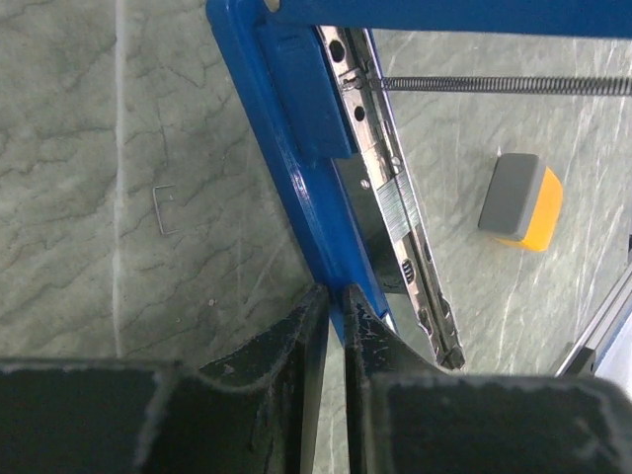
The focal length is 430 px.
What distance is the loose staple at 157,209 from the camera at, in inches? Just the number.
4.4

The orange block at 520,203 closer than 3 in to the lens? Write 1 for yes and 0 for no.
0

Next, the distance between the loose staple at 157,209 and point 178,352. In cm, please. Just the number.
4.1

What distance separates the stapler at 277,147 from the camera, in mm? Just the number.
125

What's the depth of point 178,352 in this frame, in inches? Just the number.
4.8

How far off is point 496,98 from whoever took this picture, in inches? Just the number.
8.1

